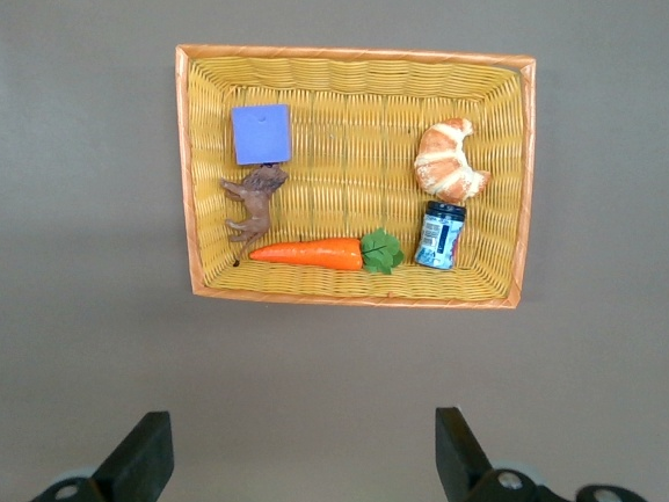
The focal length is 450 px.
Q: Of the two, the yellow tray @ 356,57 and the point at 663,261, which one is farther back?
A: The point at 663,261 is further.
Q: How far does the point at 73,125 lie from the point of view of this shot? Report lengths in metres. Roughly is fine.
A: The depth is 0.56 metres.
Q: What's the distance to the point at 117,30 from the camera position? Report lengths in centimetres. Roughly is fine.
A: I'd say 54 centimetres.
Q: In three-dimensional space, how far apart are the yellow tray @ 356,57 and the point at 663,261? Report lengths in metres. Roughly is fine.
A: 0.47 metres
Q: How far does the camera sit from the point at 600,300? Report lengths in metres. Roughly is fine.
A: Roughly 0.58 metres from the viewpoint.
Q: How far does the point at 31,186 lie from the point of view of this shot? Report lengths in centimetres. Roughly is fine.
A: I'd estimate 57 centimetres.
